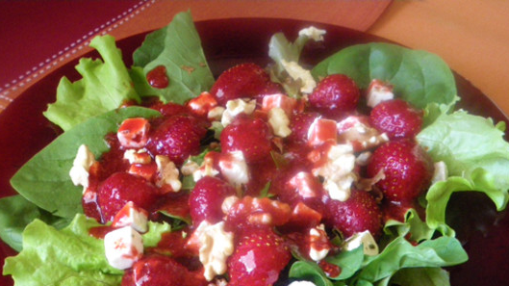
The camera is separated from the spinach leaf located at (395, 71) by 43.0 centimetres.
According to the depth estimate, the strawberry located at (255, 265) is 32.7 centimetres from the camera.
